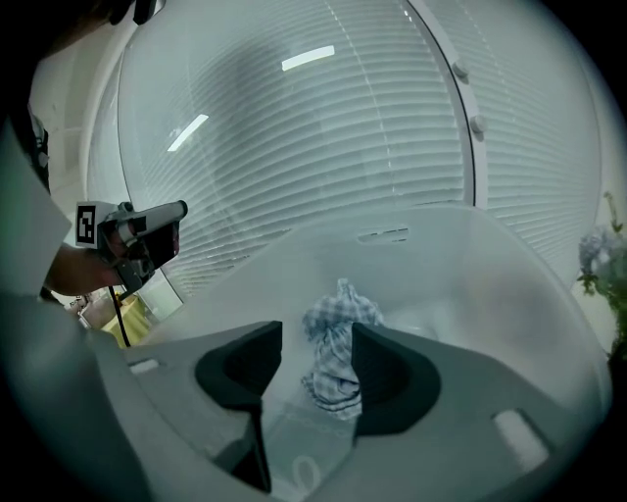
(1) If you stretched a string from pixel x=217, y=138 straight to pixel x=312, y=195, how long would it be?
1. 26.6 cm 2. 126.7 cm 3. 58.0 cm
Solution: 1
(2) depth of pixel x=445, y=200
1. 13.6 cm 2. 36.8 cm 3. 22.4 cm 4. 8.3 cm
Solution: 3
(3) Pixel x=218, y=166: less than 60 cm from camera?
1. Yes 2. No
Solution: 1
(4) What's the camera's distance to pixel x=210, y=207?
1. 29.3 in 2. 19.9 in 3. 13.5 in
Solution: 3
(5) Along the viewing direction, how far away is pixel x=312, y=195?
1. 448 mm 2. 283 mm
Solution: 2
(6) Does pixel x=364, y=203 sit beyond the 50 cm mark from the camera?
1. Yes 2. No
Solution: 2
